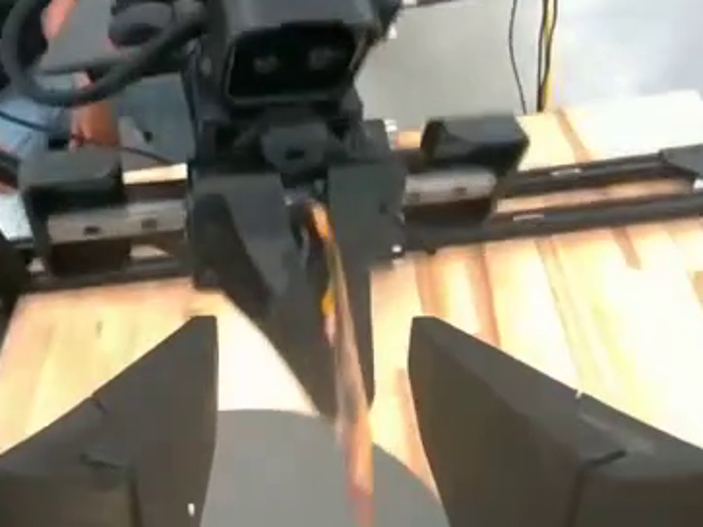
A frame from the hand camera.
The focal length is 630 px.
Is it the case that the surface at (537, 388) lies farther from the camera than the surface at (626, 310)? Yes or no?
No
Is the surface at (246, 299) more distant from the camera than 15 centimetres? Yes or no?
Yes
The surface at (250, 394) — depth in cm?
55.2 centimetres
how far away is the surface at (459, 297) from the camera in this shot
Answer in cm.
59.9 centimetres
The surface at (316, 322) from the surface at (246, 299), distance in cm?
3.1 centimetres
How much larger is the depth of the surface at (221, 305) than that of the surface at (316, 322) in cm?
42.7 centimetres
